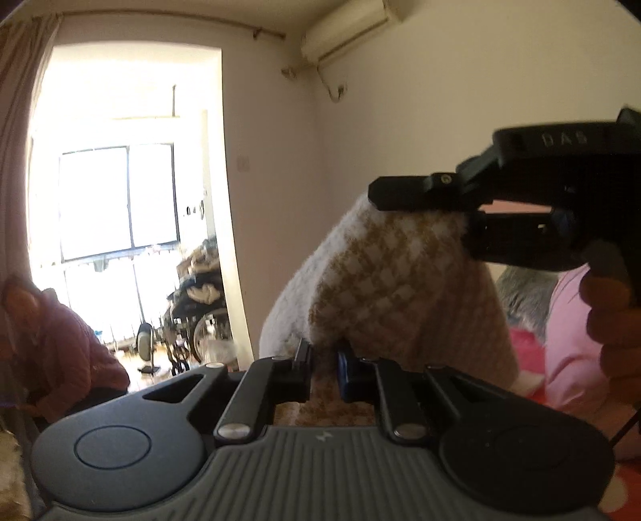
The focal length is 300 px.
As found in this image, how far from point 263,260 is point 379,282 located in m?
1.791

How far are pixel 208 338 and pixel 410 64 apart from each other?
2.249 metres

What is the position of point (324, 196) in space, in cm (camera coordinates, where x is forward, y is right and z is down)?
(218.2, 1.3, -57.3)

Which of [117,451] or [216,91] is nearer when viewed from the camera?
[117,451]

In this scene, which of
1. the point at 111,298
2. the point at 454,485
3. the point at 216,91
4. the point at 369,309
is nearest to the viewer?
the point at 454,485

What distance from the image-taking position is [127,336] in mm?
2567

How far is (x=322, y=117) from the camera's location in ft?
6.960

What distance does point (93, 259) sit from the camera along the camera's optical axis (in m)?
2.374

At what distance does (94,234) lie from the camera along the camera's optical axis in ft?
7.841

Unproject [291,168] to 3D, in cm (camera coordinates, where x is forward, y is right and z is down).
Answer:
(201.3, -22.4, -74.7)

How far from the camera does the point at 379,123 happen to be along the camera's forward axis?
175.3cm

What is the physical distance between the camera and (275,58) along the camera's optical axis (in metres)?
1.935

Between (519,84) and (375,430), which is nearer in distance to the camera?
(375,430)

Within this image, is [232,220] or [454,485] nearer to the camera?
[454,485]

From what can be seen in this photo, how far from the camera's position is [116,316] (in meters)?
2.514

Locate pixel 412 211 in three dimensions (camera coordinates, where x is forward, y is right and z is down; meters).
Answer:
(0.121, 0.038, -0.027)

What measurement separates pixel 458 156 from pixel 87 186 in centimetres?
337.3

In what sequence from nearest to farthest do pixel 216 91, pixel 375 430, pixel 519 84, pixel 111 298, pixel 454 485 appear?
1. pixel 454 485
2. pixel 375 430
3. pixel 519 84
4. pixel 216 91
5. pixel 111 298

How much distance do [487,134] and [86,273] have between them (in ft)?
11.504

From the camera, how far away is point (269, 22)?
175.2 cm

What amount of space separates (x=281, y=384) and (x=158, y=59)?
2.477 metres

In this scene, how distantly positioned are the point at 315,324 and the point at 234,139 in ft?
6.417

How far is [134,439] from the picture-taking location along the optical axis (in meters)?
0.048
